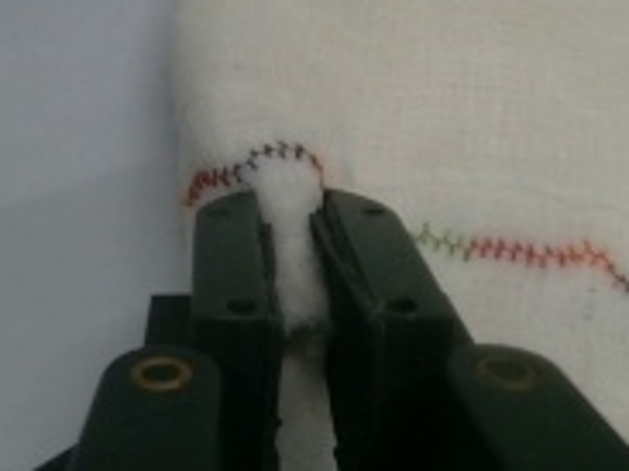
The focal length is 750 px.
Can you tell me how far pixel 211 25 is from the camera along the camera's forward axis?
0.336ft

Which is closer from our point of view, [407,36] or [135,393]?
[135,393]

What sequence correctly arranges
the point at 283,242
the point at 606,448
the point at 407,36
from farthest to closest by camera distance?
the point at 407,36
the point at 283,242
the point at 606,448

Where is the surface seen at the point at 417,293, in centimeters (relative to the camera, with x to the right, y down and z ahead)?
(1.0, 0.6, 7.7)

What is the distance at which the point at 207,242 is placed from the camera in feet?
0.27

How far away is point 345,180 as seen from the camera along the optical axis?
101mm

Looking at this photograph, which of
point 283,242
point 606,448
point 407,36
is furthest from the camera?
point 407,36

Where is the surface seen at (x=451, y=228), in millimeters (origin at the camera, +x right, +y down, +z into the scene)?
(18, -1, 102)

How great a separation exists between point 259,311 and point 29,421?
0.06 m

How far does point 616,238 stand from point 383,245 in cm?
4.2

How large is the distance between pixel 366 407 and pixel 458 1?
0.239 ft

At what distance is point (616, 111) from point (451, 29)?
0.092ft

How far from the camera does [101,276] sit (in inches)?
4.60

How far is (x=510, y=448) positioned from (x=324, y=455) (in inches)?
1.37

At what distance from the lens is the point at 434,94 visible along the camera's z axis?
0.363 feet

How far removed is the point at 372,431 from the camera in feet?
0.24

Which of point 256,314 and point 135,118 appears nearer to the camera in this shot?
point 256,314

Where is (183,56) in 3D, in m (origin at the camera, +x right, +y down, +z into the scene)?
(-0.019, -0.025, 0.103)

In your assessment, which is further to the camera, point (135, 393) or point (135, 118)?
point (135, 118)

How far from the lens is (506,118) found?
0.11 m

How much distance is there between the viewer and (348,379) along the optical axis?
0.08 m

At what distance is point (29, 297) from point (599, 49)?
9.9 centimetres

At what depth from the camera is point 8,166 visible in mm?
119
